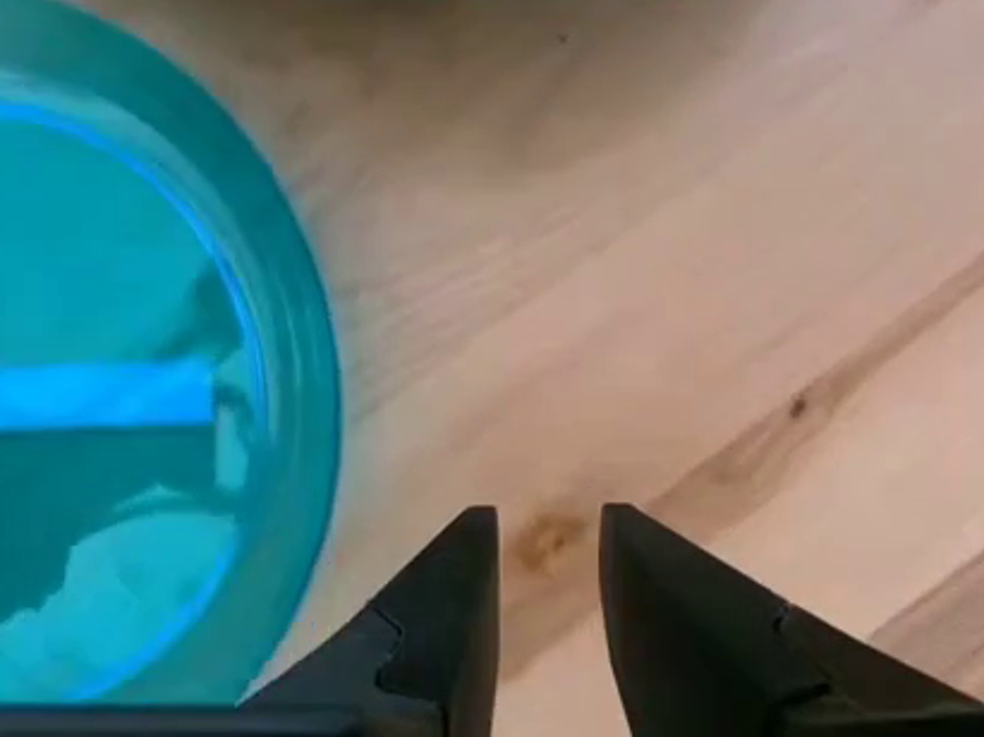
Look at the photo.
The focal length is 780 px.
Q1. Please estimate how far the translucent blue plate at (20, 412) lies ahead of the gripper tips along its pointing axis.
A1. Estimated 4.6 centimetres.

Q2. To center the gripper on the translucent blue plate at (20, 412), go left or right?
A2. Pretty sure it's left.

